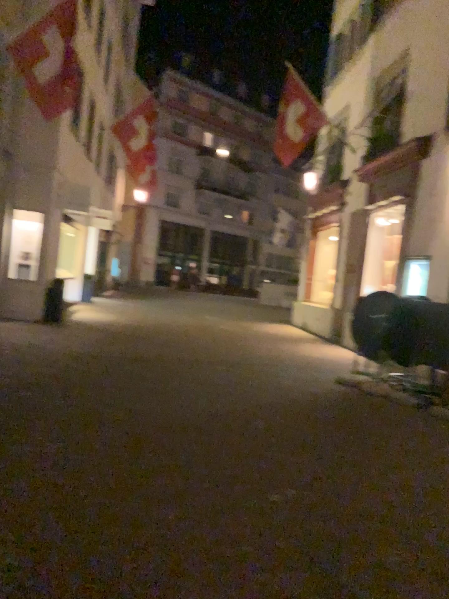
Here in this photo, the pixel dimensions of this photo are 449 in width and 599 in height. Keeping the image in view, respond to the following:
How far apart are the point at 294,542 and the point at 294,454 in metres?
1.25

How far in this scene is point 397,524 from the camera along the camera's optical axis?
10.1ft

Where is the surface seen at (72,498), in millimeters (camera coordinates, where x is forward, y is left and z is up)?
(3168, 952, -1294)

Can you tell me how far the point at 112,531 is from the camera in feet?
9.25

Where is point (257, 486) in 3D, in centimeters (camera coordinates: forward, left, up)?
(345, -23, -133)

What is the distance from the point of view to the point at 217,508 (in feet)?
10.3

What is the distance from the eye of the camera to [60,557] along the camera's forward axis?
256 cm

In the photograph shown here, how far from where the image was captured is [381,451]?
13.8 ft

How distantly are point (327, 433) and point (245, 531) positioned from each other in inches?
72.7

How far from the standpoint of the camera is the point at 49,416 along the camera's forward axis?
182 inches

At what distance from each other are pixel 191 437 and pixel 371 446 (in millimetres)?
1543

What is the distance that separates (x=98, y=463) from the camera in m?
3.70

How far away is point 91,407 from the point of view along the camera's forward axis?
4949mm

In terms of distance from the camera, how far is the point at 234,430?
4.50 meters

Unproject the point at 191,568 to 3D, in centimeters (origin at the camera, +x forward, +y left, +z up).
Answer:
(253, 16, -139)
